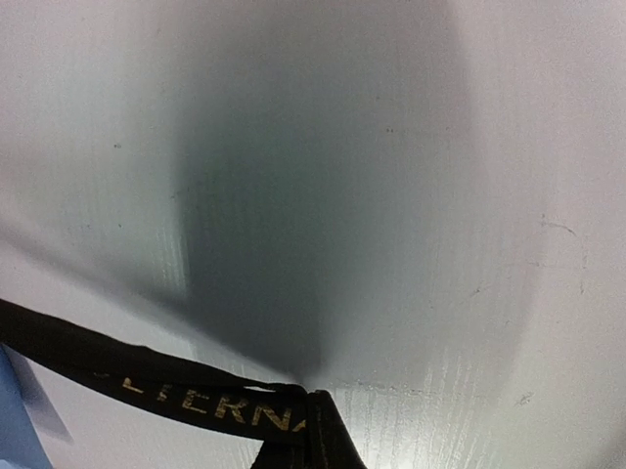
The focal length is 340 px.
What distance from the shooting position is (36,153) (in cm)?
9.5

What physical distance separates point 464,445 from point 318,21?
5.84 inches

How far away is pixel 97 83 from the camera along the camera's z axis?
0.279ft

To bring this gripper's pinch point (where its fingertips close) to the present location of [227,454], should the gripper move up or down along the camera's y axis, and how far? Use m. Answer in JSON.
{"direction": "down", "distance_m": 0.041}

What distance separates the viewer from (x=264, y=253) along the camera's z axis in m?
0.09

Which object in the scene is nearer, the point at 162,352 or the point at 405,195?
the point at 405,195

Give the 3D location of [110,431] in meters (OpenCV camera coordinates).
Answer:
(-0.099, 0.099, 0.130)

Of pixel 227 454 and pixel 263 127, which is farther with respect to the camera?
pixel 227 454

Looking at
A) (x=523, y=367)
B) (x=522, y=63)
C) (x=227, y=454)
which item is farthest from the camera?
(x=227, y=454)

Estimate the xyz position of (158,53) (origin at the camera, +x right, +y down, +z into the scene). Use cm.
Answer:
(-4.2, -5.2, 8.1)

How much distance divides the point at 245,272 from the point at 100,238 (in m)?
0.05

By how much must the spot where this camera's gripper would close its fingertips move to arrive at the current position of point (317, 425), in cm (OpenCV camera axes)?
(0.1, -0.5, -2.1)

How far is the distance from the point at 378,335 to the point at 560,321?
0.202 feet

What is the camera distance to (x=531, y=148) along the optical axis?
74mm

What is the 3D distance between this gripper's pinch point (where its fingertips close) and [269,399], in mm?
17

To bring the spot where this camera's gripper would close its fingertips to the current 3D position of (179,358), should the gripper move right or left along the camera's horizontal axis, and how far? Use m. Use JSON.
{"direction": "left", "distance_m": 0.046}

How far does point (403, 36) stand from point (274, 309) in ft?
0.27

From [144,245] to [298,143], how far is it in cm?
5.7

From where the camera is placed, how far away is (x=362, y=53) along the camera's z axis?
7.4 cm

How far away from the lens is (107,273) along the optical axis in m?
0.10

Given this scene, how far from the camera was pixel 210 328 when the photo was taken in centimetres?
10.1

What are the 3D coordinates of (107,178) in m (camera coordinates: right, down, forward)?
(-0.063, -0.018, 0.093)

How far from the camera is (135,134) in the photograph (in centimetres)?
8.8

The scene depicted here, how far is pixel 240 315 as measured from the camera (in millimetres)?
98

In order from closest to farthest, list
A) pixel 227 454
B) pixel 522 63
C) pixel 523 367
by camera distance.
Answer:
pixel 522 63, pixel 523 367, pixel 227 454

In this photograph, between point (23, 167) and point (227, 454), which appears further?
point (227, 454)

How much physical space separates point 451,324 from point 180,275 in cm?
8.2
